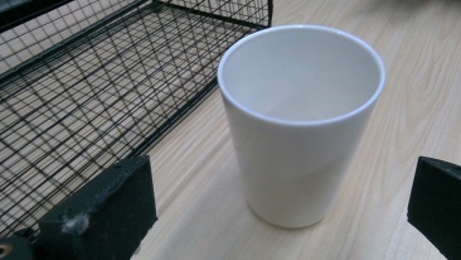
Figure out the length of the cup. (Unit: m) Tell me briefly.
About 0.107 m, I think.
Tell me the distance from the camera to the cup. (Unit: m) Tell me briefly.
Looks like 0.153 m.
How much is the width of the cup, in m? Tell me briefly.
Approximately 0.063 m.
